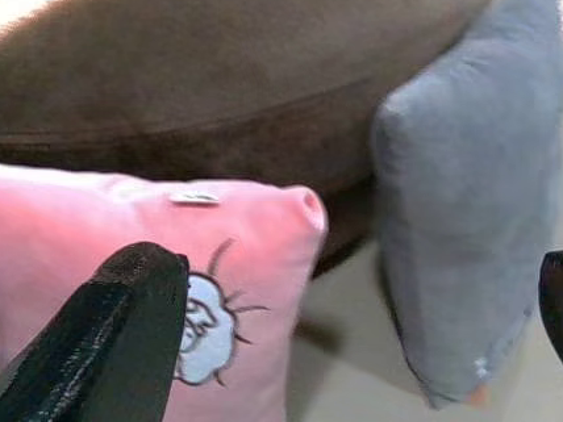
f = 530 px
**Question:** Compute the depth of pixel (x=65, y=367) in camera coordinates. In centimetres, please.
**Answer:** 6.5

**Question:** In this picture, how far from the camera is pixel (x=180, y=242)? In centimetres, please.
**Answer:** 32.7

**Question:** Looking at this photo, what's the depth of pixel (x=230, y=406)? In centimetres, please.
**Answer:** 37.3

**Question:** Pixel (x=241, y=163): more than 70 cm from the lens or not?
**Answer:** No.

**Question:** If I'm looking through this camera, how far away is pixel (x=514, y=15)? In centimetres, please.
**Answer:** 46.0

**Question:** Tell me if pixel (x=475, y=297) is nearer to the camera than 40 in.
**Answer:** Yes.

